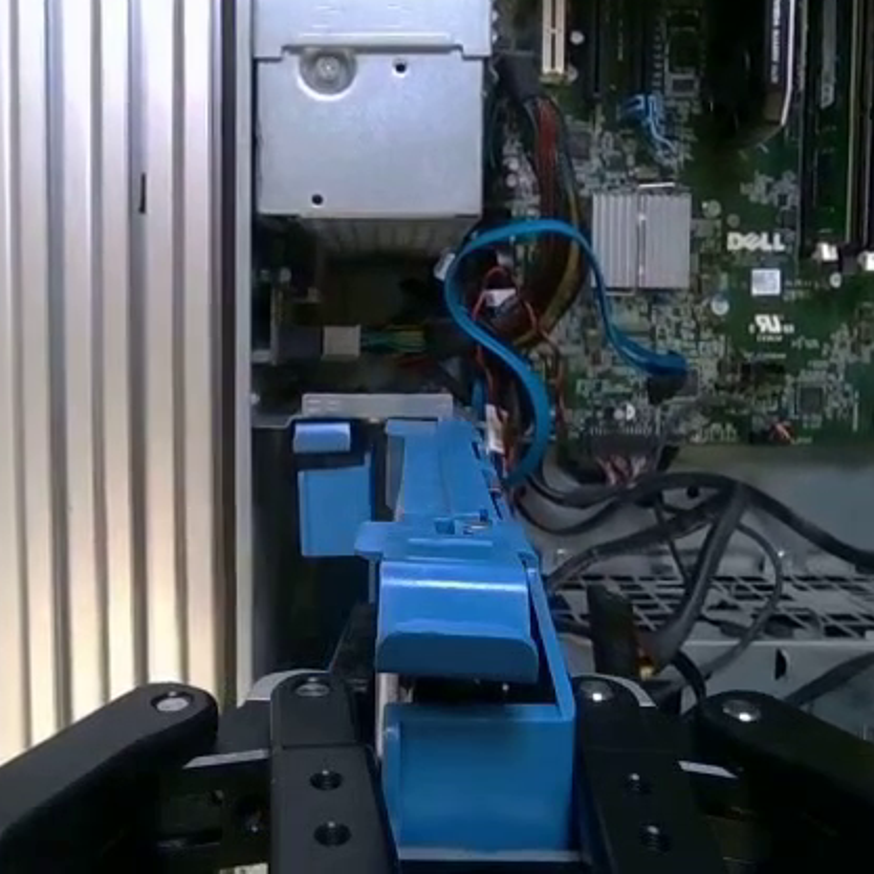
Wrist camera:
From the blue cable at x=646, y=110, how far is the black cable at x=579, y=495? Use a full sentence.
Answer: The direct distance between the blue cable at x=646, y=110 and the black cable at x=579, y=495 works out to 0.172 metres.
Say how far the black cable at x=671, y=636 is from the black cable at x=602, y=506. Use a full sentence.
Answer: Measured point to point, the black cable at x=671, y=636 and the black cable at x=602, y=506 are 0.188 metres apart.
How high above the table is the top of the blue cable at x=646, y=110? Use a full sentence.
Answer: The top of the blue cable at x=646, y=110 is 0.030 metres above the table.
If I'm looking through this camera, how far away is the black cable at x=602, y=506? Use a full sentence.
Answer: The distance from the camera to the black cable at x=602, y=506 is 0.388 metres.
